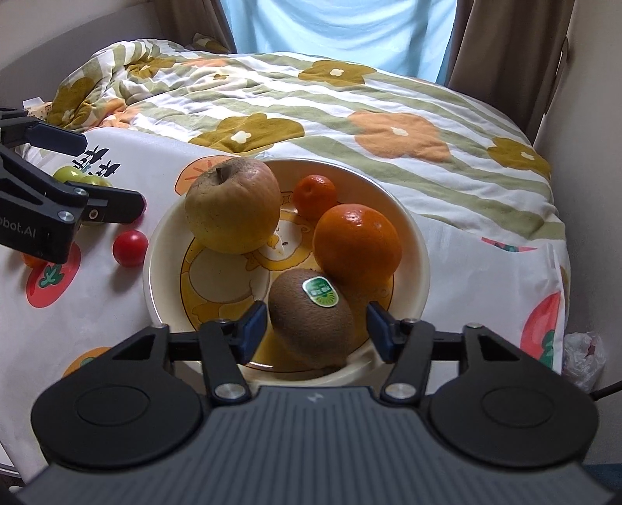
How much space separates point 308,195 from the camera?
23.6 centimetres

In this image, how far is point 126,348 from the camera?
0.071 metres

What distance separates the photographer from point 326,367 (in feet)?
0.456

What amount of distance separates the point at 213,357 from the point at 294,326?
0.063 metres

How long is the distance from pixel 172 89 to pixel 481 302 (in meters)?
1.215

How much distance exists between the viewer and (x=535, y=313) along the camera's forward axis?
18.5cm

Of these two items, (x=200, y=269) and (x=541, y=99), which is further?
(x=541, y=99)

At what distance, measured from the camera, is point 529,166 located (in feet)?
2.130

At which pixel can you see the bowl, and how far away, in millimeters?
(421, 268), 188 millimeters

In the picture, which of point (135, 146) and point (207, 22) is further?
point (207, 22)

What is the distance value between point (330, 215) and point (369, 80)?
0.964 metres

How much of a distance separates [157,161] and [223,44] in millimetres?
1573

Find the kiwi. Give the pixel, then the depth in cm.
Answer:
[311, 316], 13.2 cm

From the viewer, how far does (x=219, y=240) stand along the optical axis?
19.0 centimetres

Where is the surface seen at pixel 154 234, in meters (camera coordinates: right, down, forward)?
(-0.121, -0.003, 0.197)

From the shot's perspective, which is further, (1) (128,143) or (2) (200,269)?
(1) (128,143)

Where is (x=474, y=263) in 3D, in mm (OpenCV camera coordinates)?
(147, 23, 235)

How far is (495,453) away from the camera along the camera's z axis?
0.033m

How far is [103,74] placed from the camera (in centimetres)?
77.5
